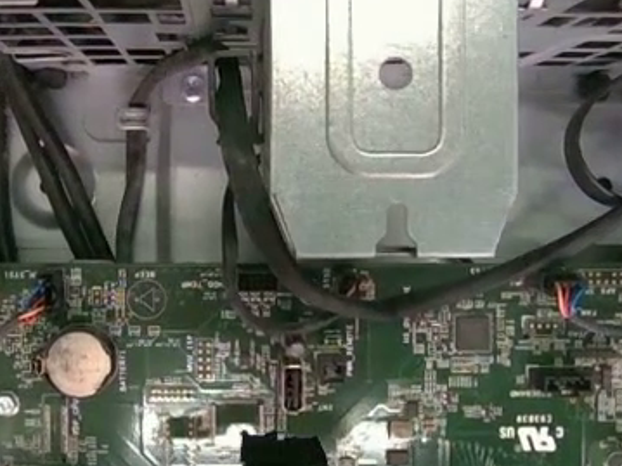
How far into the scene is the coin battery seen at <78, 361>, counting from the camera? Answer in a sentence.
In camera coordinates, the coin battery seen at <78, 361> has a depth of 206 mm.

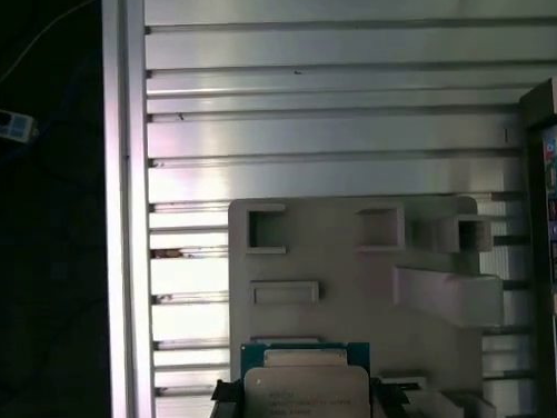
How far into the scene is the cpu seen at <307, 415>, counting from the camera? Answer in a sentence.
In camera coordinates, the cpu seen at <307, 415> has a depth of 139 mm.

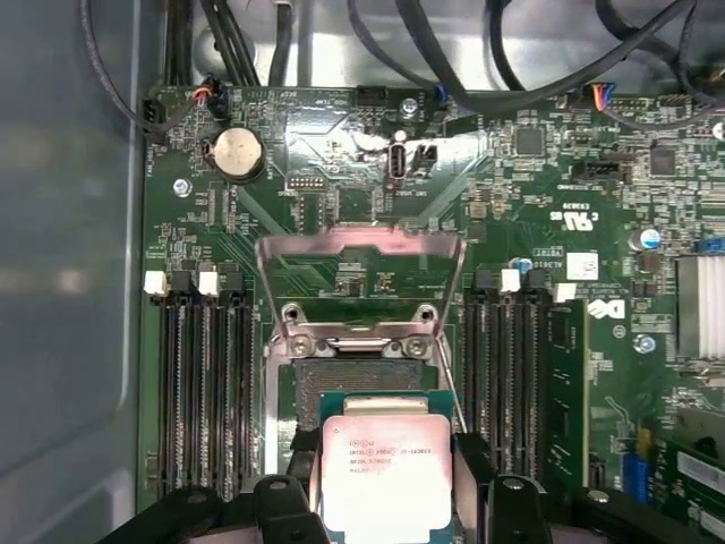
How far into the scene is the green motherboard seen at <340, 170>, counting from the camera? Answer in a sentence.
In camera coordinates, the green motherboard seen at <340, 170> has a depth of 191 mm.

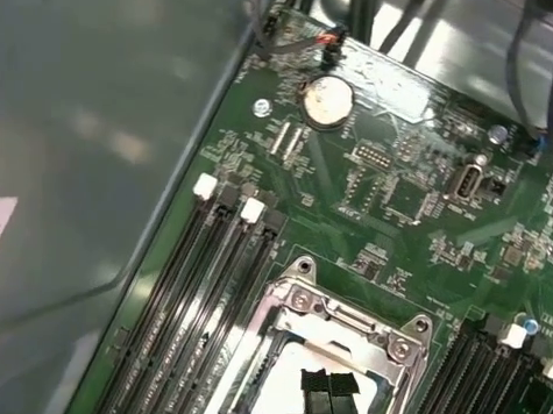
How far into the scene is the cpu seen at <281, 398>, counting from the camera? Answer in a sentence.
In camera coordinates, the cpu seen at <281, 398> has a depth of 189 mm.

